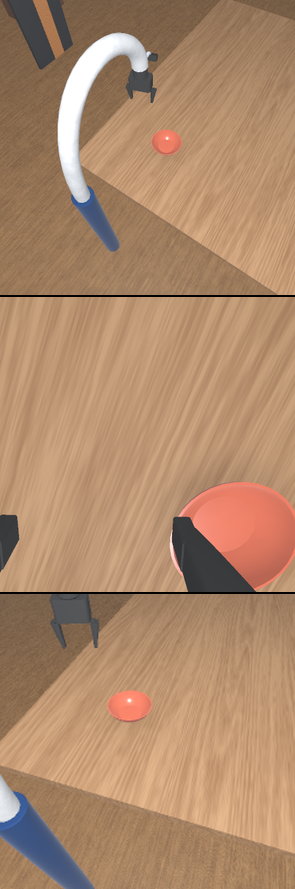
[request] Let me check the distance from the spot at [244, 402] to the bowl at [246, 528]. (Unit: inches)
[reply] 5.6 inches.
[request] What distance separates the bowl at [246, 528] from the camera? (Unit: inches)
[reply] 13.8 inches.
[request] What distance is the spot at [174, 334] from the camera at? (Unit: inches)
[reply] 11.4 inches.
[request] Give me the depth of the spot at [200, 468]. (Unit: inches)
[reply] 13.0 inches.
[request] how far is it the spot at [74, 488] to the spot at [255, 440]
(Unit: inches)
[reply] 7.8 inches.
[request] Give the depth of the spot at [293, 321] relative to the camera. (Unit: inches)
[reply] 11.8 inches.
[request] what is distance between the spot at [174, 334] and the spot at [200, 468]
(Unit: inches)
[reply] 5.5 inches.
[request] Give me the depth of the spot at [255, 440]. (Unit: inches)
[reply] 12.9 inches.
